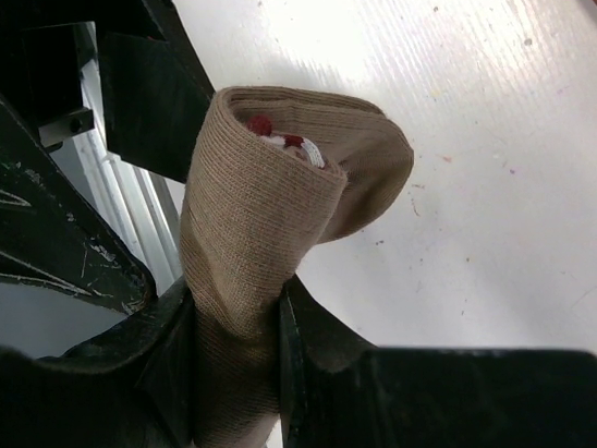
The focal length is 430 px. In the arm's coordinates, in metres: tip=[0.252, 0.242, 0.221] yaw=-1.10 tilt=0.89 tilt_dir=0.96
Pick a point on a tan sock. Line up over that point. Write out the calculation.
Tan sock: pixel (259, 205)
Spot straight below the gripper: (389, 212)
Gap right in the image ≈ 0.031 m, after correcting for the viewing angle (in raw pixels, the point is left of the landing spot)
Gap up in the image ≈ 0.027 m
Image right, in the arm's axes = (cos(yaw), sin(yaw)) = (cos(-1.10), sin(-1.10)) = (0.454, -0.891)
Image up, in the arm's axes = (-sin(yaw), cos(yaw)) = (0.891, 0.454)
Move = gap right × image right + gap up × image up = 0.031 × (0.454, -0.891) + 0.027 × (0.891, 0.454) = (0.038, -0.015) m
Goal = tip + move = (0.252, 0.242) + (0.038, -0.015) = (0.290, 0.227) m
Distance to move = √(0.038² + (-0.015)²) = 0.041 m
Lined up before the move (within 0.02 m)? 0.041 ≥ 0.02, so no
